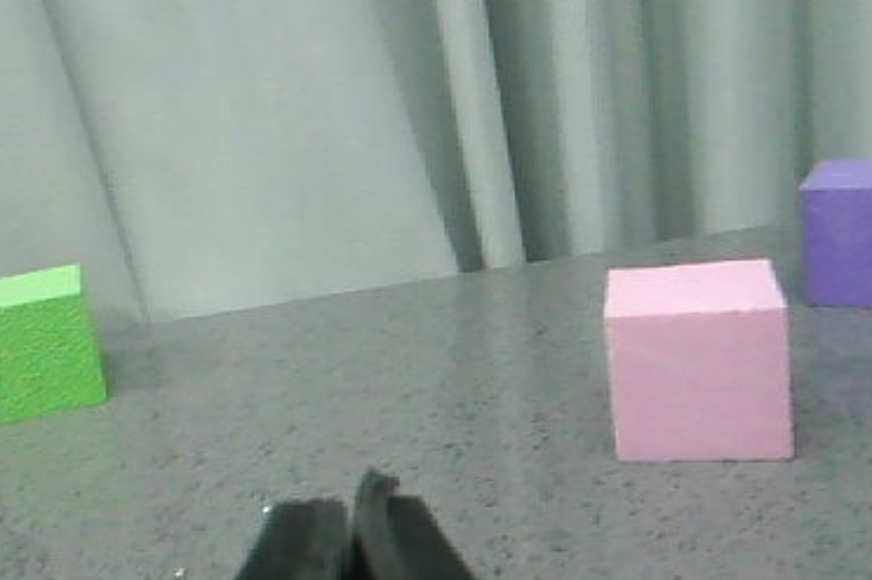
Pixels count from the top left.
<question>A curtain drawn across the picture starting from the left side would cover which first, the green cube located at x=27, y=329 or the pink cube located at x=696, y=334?</question>
<answer>the green cube</answer>
<question>Suppose a toy car drives from the green cube located at x=27, y=329 straight to the photo's left side. Does it have to cross the middle of the photo?</question>
<answer>no</answer>
